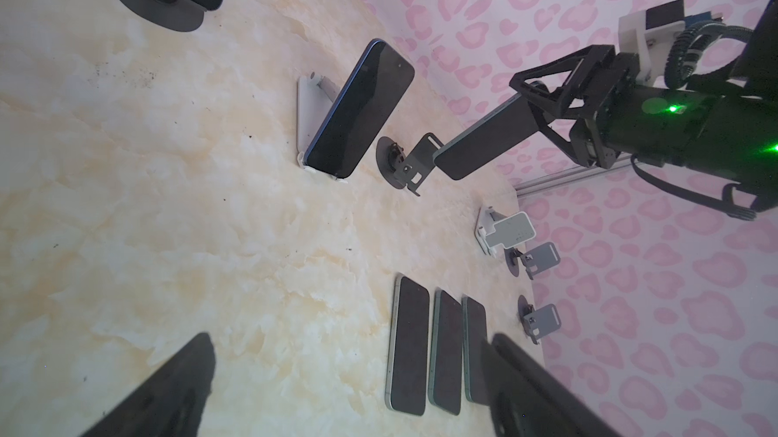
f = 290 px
Input: To set a cup down right next to the dark stand at (171,11), which side of the image should it go on, left or right?
Output: left
Input: If the photo were mistakenly rotated 180 degrees and then flipped left-to-right, which side of centre would the dark stand at (171,11) be on, left or right?
Output: left
